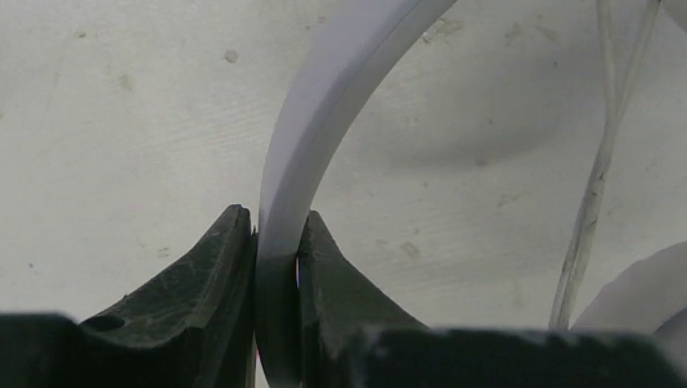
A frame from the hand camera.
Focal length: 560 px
The surface at (623, 307) and the surface at (40, 202) sit about 0.294 m from each other.
From the camera's viewpoint, the closer of the surface at (50, 80) and the surface at (429, 273) is the surface at (50, 80).
The surface at (623, 307) appears at a camera distance of 0.179 m.
Relative to the camera, the surface at (651, 183) sits at a depth of 0.300 m.
The distance between the lens and the surface at (116, 170) is 0.300 m.
The depth at the surface at (98, 127) is 0.289 m.
Along the camera's viewing axis, the surface at (40, 202) is 0.310 m out.
